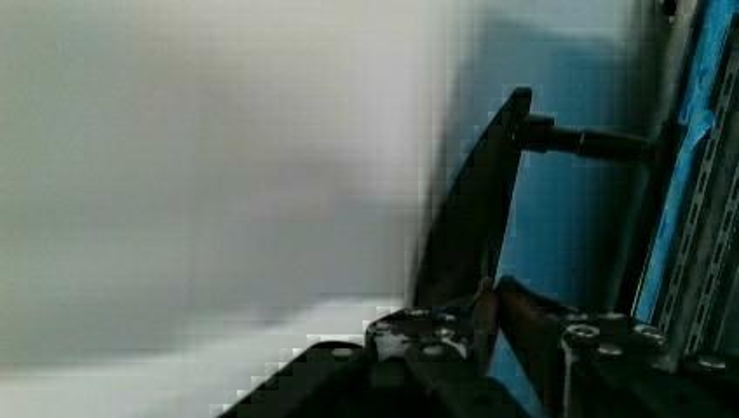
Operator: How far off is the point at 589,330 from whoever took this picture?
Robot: about 12.4 centimeters
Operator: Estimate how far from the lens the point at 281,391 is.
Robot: about 9.4 centimeters
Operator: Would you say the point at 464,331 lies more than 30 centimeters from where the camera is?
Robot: no
